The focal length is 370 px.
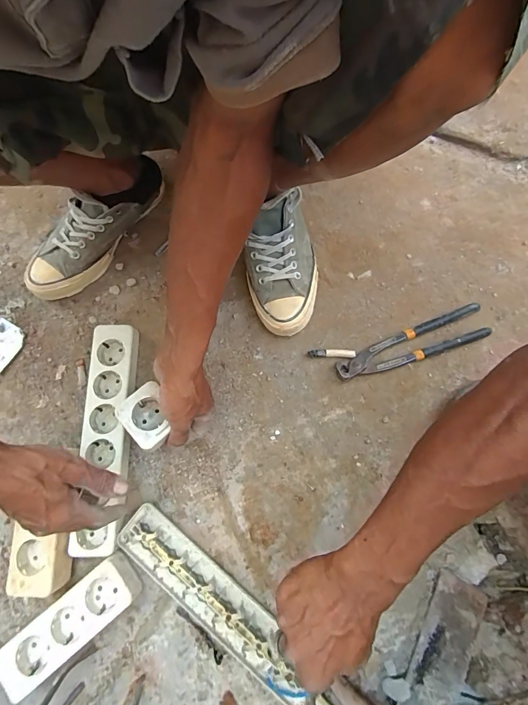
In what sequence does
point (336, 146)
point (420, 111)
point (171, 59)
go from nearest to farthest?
1. point (420, 111)
2. point (171, 59)
3. point (336, 146)

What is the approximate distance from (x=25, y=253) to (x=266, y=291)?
1.337 feet

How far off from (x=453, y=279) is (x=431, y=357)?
0.13 m

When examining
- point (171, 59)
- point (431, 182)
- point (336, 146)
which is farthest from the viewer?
point (431, 182)

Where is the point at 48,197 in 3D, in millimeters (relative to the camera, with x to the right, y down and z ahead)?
(-369, -267, 598)

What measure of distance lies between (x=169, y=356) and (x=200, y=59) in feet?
0.87

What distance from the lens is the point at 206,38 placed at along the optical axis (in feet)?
0.63

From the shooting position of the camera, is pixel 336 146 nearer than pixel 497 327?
Yes

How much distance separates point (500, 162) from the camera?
609mm

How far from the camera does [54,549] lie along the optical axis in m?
0.45

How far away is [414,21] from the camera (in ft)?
0.51

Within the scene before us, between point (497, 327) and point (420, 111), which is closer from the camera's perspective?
point (420, 111)

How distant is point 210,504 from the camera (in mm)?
504

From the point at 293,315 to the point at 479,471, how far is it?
294 mm

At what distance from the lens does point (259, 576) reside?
0.48 m

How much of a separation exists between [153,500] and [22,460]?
21.1 centimetres

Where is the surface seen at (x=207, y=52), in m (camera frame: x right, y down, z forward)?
(-0.033, -0.176, 0.197)

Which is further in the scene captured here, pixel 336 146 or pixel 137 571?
pixel 137 571

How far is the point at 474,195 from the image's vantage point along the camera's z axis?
1.900ft

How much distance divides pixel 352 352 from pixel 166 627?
0.41m

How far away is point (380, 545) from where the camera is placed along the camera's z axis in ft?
0.98

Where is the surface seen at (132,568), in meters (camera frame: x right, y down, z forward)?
(-0.164, 0.265, 0.482)

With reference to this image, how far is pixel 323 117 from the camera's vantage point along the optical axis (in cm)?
22.8
